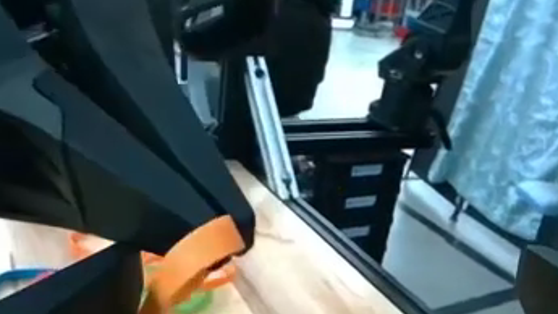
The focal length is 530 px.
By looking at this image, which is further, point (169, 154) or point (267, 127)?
point (267, 127)

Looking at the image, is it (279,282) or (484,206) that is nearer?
(279,282)

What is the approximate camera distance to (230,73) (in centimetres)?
54.4

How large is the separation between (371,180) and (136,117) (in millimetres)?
562

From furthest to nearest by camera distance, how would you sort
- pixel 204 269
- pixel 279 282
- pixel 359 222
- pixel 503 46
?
pixel 503 46 > pixel 359 222 > pixel 279 282 > pixel 204 269

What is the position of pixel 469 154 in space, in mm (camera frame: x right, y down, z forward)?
(868, -9, 2371)

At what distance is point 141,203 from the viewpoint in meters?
0.10

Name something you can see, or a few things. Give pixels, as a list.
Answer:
- orange rubber band (219, 241)

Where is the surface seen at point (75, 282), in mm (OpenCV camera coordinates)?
(-34, 21, 85)

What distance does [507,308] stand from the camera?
5.920 feet

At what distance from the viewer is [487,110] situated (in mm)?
2255

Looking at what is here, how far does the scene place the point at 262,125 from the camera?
1.702ft

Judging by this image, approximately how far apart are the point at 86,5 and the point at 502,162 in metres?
2.28

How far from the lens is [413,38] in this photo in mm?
650

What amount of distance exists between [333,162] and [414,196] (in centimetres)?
217.8

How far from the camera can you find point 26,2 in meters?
0.13

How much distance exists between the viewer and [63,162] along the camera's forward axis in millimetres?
102

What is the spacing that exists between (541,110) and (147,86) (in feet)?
7.05
